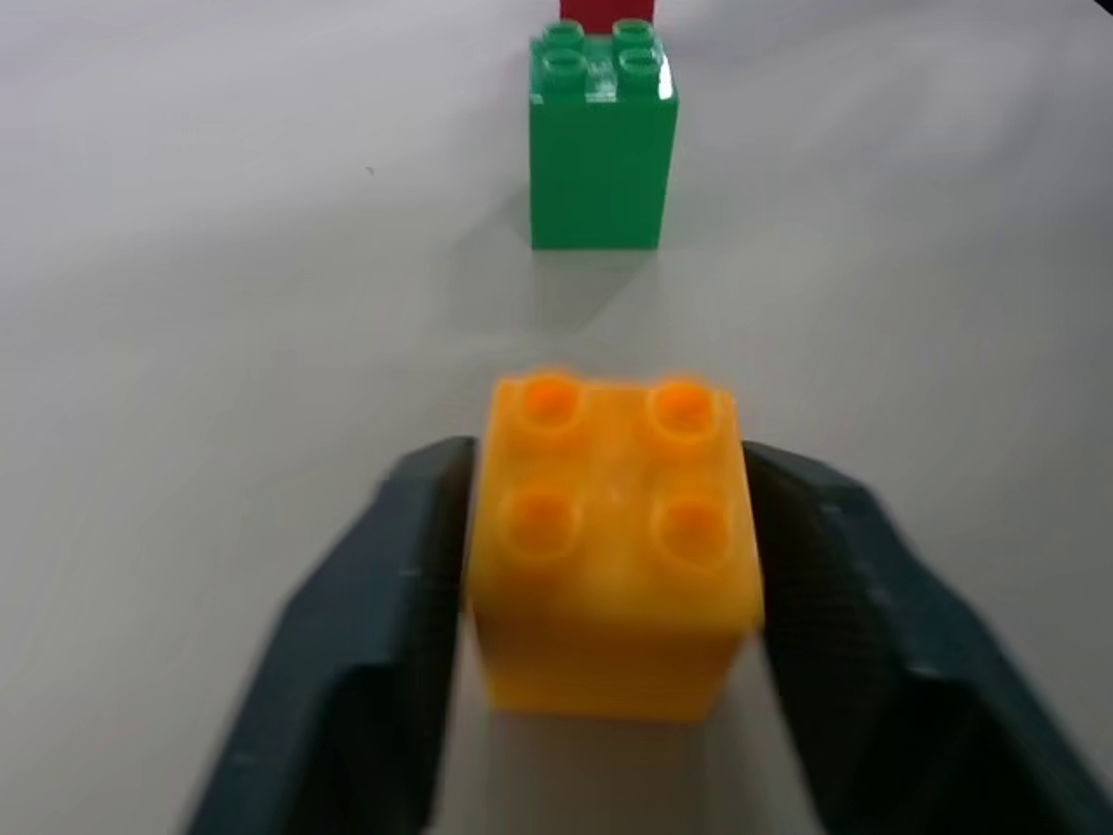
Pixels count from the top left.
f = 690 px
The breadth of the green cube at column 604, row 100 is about 0.030 m.
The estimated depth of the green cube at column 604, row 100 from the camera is 0.138 m.
